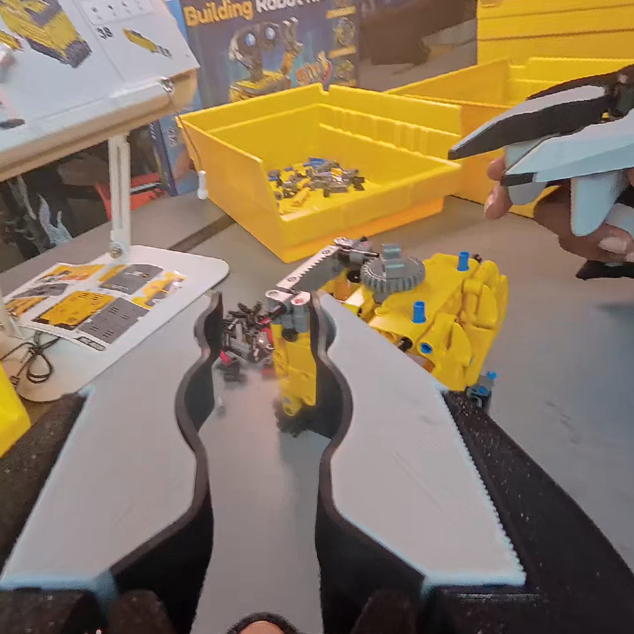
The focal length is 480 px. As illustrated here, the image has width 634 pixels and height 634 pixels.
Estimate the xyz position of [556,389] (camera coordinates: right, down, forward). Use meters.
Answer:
(0.141, 0.046, 0.303)

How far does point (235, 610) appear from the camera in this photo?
0.200 meters

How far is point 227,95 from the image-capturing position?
0.655 meters

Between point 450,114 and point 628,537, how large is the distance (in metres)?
0.401

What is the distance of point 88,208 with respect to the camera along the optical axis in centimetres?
233.9

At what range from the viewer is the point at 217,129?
0.641 metres

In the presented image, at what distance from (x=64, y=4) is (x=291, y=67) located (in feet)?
1.270

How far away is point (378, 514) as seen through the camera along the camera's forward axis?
71 millimetres

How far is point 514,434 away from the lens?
27.5 cm

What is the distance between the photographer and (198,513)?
0.069 m

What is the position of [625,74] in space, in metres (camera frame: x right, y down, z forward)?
(0.175, -0.137, 0.307)

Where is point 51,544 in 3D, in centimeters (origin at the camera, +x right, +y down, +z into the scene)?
(-3.7, 3.2, 6.2)

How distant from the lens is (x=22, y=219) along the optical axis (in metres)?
1.656

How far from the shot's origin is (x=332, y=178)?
2.111 feet
